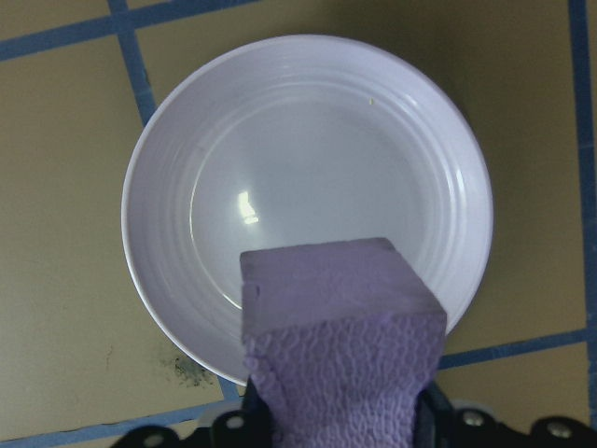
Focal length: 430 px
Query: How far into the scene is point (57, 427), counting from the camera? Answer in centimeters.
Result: 28.9cm.
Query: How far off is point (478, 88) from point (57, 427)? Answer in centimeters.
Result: 34.2cm.
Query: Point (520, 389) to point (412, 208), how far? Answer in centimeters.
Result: 15.0cm.
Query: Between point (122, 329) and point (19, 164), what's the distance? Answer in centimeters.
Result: 11.5cm.
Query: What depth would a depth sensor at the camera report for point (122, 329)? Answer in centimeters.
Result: 27.2cm.
